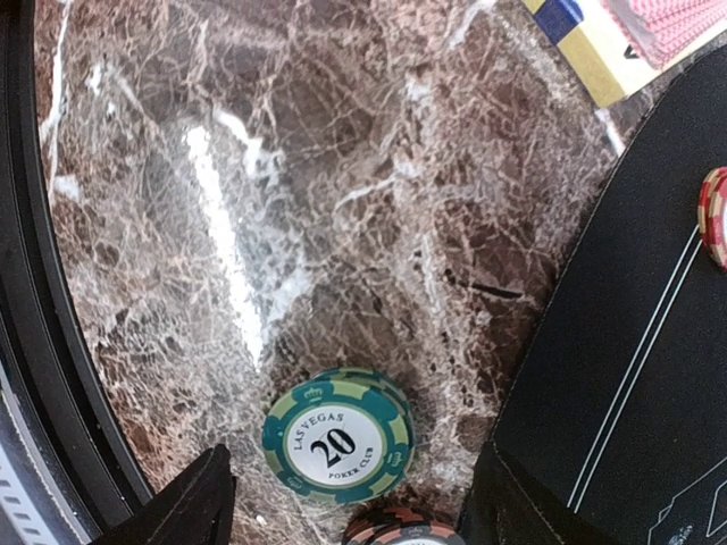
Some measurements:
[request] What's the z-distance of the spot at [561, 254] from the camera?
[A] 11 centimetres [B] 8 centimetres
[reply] A
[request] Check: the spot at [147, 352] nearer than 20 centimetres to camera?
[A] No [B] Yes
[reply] B
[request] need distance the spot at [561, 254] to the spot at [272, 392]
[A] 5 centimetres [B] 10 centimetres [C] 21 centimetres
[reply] B
